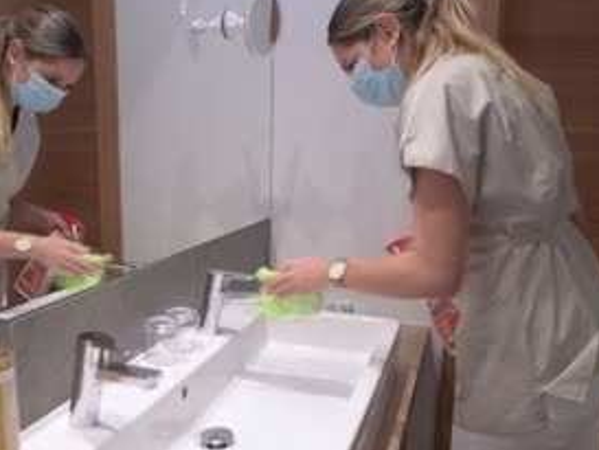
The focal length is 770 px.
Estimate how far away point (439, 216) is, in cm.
133.5
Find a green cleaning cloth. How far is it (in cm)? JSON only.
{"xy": [286, 301], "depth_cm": 167.3}
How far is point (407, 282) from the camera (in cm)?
138.2
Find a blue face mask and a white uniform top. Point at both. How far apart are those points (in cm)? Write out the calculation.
Blue face mask: pixel (378, 84), depth: about 157.2 cm
White uniform top: pixel (512, 249), depth: about 145.6 cm
Gap in the image plane: about 40.9 cm
Depth gap = 157.2 - 145.6 = 11.6 cm
Distance = sqrt(gap in the image plane^2 + depth gap^2) = sqrt(40.9^2 + 11.6^2) = 42.5 cm
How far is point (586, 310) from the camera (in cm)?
147.4
